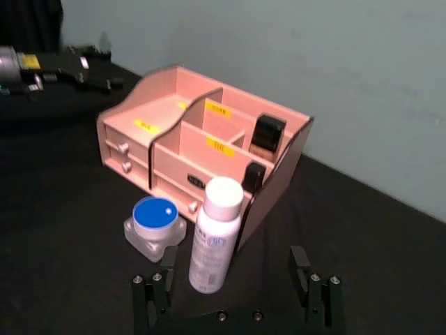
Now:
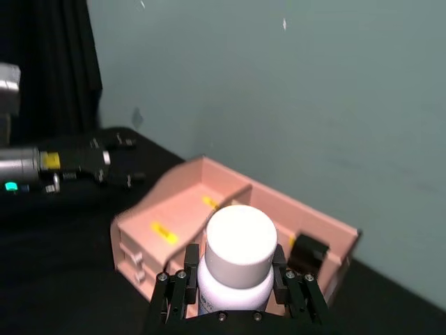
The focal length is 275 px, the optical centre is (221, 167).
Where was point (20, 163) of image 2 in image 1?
[0, 60]
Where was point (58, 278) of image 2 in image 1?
[51, 172]
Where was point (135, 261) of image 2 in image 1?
[122, 149]
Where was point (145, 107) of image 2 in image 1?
[113, 29]
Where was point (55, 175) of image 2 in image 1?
[36, 75]
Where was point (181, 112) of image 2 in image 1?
[151, 32]
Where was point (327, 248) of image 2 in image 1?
[284, 124]
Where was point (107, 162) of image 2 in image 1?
[86, 66]
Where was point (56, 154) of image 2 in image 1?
[34, 56]
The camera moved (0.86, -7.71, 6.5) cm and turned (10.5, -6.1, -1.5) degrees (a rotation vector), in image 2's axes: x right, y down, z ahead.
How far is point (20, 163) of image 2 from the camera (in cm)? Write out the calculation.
Same point in image 1: (0, 60)
Lens distortion: small
Corrected for the turn = (0, 60) rotated by (-10.5, 6.1, 1.5) degrees = (56, 116)
Shift in y = 116 - 163 = -47 px
Pixels from centre = 116 - 167 = -51 px
Depth = (focal length * move down - pixels from centre * move ahead) / shift = (275 * (-7.71) - (-51) * 6.5) / (-47) = (-2120.25 - (-331.5)) / (-47) = -1788.75 / (-47) = 38.1 cm
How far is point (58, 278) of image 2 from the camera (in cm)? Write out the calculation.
Same point in image 1: (51, 172)
Lens distortion: small
Corrected for the turn = (51, 172) rotated by (-10.5, 6.1, 1.5) degrees = (86, 217)
Shift in y = 217 - 278 = -61 px
Pixels from centre = 217 - 167 = 50 px
Depth = (focal length * move down - pixels from centre * move ahead) / shift = (275 * (-7.71) - 50 * 6.5) / (-61) = (-2120.25 - 325) / (-61) = -2445.25 / (-61) = 40.1 cm
